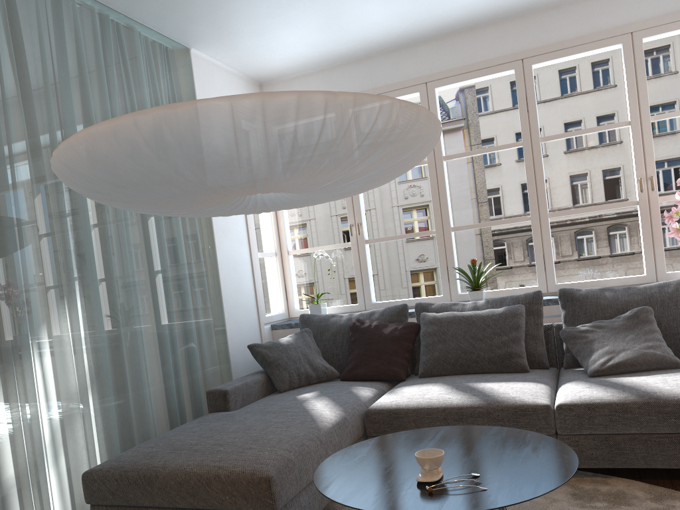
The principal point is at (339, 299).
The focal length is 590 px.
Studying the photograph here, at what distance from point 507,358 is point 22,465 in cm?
254

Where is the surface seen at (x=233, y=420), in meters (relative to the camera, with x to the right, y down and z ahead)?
(-0.55, 0.63, 3.06)

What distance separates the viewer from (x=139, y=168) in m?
1.78

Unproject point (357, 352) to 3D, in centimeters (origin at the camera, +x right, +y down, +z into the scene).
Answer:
(11, 35, 383)

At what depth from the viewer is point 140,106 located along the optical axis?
3.48 m

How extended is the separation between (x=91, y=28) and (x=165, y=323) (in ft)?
5.47

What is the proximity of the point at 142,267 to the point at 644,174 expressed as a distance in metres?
3.25

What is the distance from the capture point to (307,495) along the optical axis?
8.11 feet

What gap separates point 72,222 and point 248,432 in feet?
4.48

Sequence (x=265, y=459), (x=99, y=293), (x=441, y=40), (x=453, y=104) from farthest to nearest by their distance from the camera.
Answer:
(x=453, y=104) > (x=441, y=40) > (x=99, y=293) > (x=265, y=459)

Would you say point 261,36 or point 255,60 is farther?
point 255,60

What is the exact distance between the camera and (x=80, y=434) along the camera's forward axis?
9.31ft

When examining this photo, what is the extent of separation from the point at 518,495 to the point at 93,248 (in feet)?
7.90

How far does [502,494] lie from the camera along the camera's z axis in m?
1.60

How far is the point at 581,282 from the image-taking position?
13.4 feet

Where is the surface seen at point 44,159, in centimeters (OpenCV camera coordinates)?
(-141, -67, 281)

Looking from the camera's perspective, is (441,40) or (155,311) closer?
(155,311)

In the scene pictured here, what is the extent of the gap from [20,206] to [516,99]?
2347 inches

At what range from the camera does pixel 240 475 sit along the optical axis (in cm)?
228

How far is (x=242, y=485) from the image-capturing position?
7.41 feet

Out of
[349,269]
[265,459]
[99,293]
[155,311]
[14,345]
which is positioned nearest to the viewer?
[265,459]

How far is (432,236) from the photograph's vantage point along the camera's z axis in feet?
199

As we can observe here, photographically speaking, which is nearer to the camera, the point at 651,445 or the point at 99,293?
the point at 651,445
